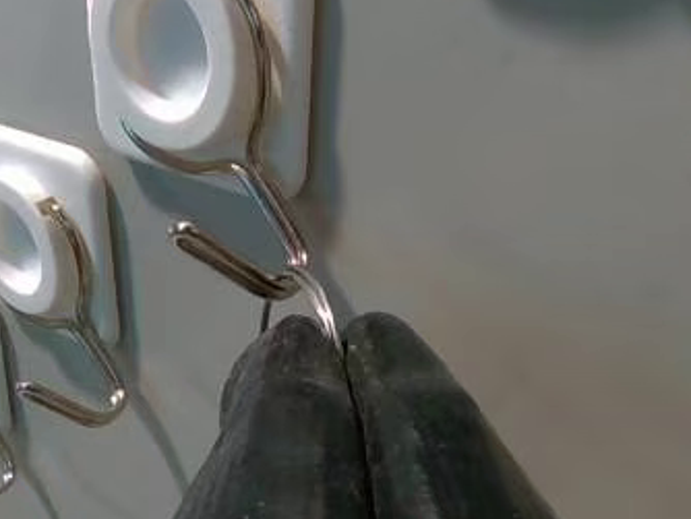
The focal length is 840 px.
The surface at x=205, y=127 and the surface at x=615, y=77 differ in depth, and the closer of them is the surface at x=615, y=77.
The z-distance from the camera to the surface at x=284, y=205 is 12.4 cm.
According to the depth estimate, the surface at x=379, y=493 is 6.8 cm from the camera.
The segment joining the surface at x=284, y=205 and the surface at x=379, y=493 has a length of 6.3 cm.
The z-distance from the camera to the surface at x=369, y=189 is 11.5 cm.
